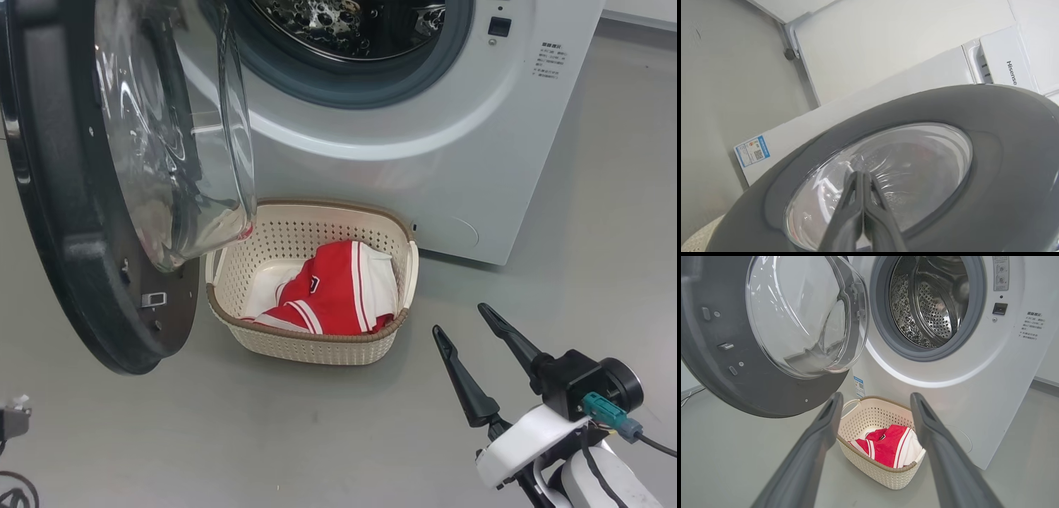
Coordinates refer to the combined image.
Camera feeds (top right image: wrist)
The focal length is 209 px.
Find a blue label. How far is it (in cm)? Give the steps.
Pixel: (752, 151)
Endpoints: (747, 141), (757, 162)
Apparent size = √((757 − 747)² + (162 − 141)²) = 23 px
True size ≈ 6.5 cm
Distance from the camera = focal length × true size / apparent size = 209 × 6.5 / 23 = 59.1 cm
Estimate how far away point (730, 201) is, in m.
0.54
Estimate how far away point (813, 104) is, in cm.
112.4
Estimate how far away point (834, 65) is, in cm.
105.8
